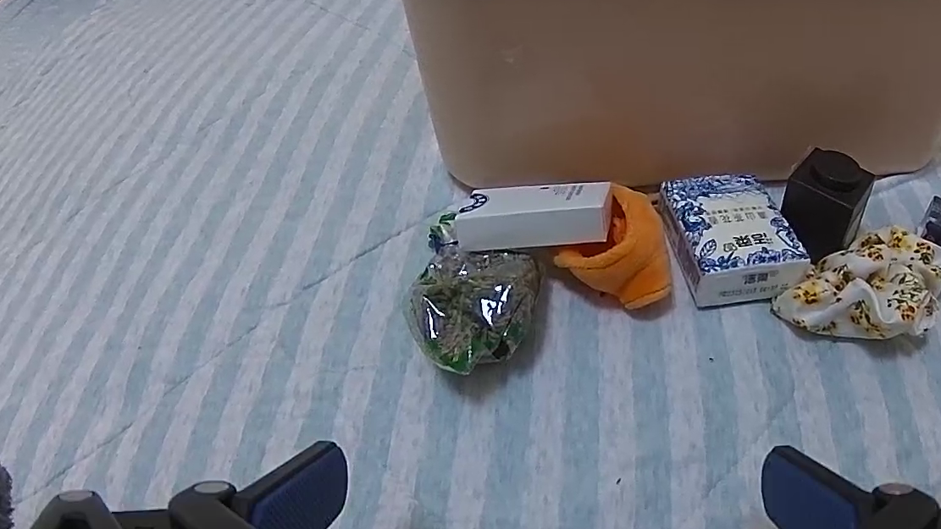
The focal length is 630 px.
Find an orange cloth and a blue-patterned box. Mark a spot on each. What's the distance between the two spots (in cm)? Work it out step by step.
Orange cloth: pixel (628, 258), depth ≈ 22.7 cm
Blue-patterned box: pixel (734, 250), depth ≈ 23.8 cm
Offset across the image ≈ 4.3 cm
Depth offset = 23.8 - 22.7 = 1.1 cm
Distance = √(offset across the image² + depth offset²) = √(4.3² + 1.1²) = 4.4 cm
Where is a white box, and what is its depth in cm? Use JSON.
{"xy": [535, 216], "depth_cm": 23.3}
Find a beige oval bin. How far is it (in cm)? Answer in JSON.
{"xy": [683, 59], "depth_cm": 23.6}
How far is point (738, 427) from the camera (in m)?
0.21
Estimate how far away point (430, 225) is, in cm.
28.2
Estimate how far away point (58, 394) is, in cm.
21.8
